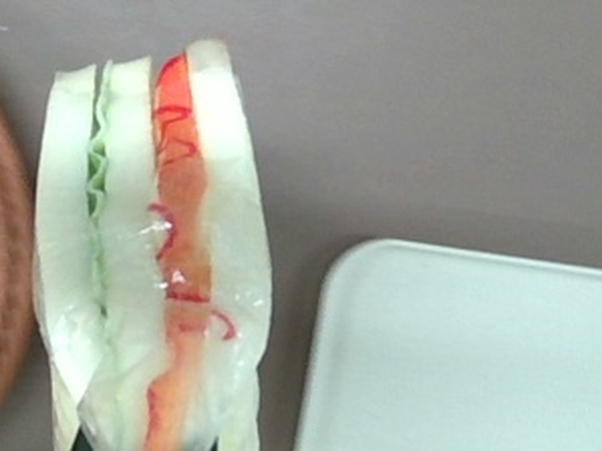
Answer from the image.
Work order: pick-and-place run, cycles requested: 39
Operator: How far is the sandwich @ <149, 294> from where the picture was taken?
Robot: Around 15.3 cm.
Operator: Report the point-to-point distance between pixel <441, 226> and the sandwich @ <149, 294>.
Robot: Around 29.3 cm.
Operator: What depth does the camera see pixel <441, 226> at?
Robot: Around 42.7 cm.
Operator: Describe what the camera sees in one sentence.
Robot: A layered sandwich-like item with green and red-orange fillings, partly in clear wrap, is above a grey surface between a brown curved object on the left and a white rounded-corner tray on the right.
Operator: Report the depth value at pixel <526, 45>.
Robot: Around 41.4 cm.
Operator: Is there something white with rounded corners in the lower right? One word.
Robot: Yes
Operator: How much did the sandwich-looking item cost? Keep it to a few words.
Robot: Can't tell from the photo.
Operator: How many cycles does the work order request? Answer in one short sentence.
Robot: The work order requests 39 cycles.
